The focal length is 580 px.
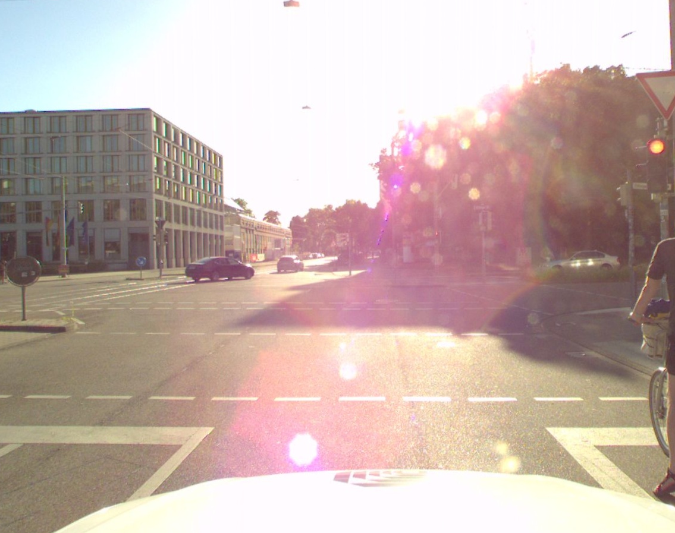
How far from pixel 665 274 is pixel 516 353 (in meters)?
5.39

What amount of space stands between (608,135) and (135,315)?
38123 millimetres

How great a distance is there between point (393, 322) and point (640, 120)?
119 ft

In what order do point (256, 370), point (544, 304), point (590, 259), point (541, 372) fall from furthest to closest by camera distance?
point (590, 259)
point (544, 304)
point (256, 370)
point (541, 372)

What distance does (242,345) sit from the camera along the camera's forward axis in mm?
10021

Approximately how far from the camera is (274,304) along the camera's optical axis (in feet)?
58.3

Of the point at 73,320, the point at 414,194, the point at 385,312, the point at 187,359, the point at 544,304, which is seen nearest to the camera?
the point at 187,359

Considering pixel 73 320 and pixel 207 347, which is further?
pixel 73 320

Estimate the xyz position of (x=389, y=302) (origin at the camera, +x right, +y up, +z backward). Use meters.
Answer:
(1.70, -1.12, -18.34)

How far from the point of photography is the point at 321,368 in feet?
26.2

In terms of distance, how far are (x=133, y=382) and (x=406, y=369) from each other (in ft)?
11.0

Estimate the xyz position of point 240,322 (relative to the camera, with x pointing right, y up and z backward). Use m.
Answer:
(-2.17, -1.27, -13.32)

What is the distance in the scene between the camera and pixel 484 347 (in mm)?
9534

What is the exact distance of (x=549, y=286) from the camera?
2246 centimetres

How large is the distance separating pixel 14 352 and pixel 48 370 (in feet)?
6.49

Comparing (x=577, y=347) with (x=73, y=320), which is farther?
(x=73, y=320)

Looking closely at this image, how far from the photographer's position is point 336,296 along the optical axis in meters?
20.5

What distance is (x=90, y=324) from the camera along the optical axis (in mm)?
13358

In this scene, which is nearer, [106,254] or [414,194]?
[414,194]

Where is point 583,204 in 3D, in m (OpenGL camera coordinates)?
(18.17, 4.48, -41.26)

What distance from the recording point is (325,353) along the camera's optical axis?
9335 millimetres

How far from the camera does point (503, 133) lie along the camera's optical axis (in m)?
41.3

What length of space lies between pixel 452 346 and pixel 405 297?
10.3m
